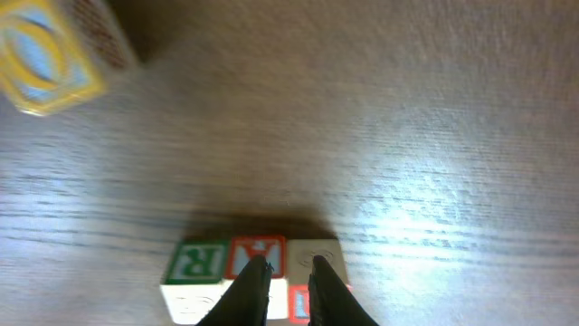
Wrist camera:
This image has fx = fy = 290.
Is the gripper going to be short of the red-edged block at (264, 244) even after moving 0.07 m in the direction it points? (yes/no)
no
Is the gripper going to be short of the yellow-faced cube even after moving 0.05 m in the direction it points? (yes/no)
no
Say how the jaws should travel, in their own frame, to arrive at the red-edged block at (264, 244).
The hand-frame displacement from the fingertips to the red-edged block at (264, 244) is 0.012 m left, 0.034 m down and 0.052 m forward.
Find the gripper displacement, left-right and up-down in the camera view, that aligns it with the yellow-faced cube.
The in-plane displacement between the gripper axis and the yellow-faced cube amounts to 0.068 m left and 0.064 m up.
